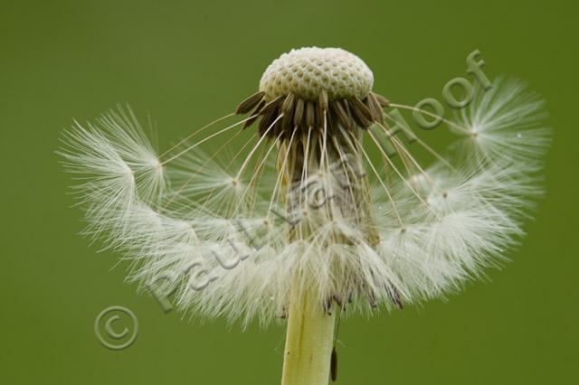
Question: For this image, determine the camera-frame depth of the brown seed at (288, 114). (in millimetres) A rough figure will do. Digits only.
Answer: 103

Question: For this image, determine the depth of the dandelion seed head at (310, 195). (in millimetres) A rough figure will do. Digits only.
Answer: 103

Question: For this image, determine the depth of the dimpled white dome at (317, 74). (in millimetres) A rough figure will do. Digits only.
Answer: 102

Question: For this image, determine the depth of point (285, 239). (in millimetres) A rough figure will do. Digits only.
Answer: 105

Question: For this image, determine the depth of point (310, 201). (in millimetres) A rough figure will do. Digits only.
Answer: 103

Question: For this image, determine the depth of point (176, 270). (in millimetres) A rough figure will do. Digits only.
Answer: 108

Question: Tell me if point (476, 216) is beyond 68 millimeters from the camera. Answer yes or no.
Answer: yes

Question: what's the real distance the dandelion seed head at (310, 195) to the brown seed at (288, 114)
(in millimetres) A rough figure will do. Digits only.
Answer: 8

